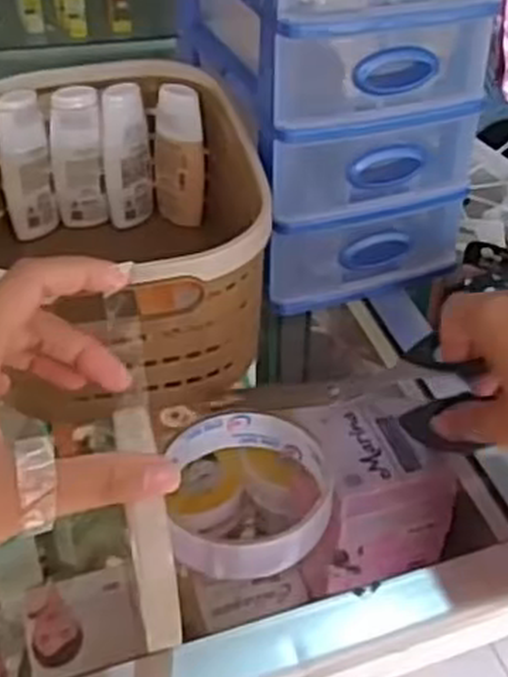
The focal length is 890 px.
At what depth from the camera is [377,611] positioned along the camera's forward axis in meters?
0.390

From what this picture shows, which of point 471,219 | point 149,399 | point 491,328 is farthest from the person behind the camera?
point 471,219

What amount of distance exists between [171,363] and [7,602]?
0.256m

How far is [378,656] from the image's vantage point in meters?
0.380

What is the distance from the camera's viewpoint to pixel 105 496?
311 millimetres

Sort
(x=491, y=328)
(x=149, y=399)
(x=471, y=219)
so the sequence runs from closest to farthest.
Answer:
(x=491, y=328) < (x=149, y=399) < (x=471, y=219)

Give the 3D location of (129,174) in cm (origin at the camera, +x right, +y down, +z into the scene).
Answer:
(-7.8, -10.5, 57.0)

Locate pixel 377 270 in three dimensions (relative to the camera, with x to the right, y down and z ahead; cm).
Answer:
(7.7, -4.3, 54.9)

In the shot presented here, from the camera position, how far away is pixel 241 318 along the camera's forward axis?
46.1 centimetres

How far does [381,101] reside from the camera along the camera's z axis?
47.6 centimetres

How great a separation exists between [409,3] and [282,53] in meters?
0.074

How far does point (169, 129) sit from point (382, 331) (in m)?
0.187

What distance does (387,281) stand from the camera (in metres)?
0.553

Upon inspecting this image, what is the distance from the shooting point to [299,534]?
0.412 m

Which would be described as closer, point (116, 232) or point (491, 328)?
point (491, 328)

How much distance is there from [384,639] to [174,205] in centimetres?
32.0

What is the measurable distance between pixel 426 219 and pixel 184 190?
158mm

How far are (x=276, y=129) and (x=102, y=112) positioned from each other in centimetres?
13.9

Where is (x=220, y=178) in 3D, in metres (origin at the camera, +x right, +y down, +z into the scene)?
(-0.022, -0.105, 0.579)

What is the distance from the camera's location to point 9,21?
1.715 meters

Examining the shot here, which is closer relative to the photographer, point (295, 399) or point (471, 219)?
point (295, 399)

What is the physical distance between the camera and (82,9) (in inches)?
67.81
